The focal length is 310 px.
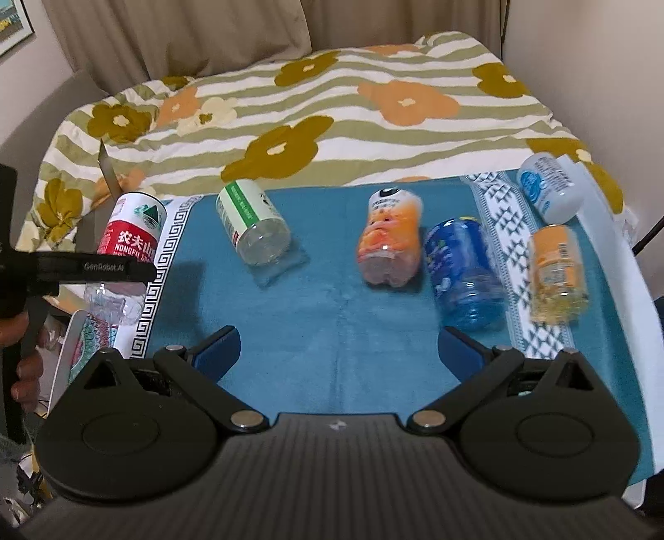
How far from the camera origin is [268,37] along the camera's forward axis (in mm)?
1143

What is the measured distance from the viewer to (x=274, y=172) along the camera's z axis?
0.701 m

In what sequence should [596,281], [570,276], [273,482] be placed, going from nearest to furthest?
[273,482], [570,276], [596,281]

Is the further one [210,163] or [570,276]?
[210,163]

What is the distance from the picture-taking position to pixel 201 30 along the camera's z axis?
1.087 metres

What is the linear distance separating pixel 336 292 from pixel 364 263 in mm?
51

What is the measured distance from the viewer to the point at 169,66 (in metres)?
1.247

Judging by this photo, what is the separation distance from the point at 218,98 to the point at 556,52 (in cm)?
129.1

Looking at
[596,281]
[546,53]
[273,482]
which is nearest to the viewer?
[273,482]

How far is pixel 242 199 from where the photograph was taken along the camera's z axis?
321mm

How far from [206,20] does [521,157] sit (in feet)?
4.717

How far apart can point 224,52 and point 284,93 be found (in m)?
0.613

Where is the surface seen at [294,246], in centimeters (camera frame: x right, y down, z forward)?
(-4.7, -1.0, 35.1)

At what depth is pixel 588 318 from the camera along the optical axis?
24.0 centimetres

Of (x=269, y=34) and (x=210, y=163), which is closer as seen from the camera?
(x=210, y=163)

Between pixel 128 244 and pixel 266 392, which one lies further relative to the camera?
pixel 266 392

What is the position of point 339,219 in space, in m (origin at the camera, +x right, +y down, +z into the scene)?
(0.004, -0.042, 0.365)

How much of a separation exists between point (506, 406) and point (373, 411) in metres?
0.212

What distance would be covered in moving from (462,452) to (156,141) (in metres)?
1.240

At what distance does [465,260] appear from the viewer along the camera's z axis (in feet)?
0.792

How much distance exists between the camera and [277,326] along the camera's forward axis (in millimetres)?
301

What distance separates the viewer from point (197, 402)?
6.1 centimetres

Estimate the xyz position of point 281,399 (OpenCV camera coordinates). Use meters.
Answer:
(-0.049, 0.131, 0.259)
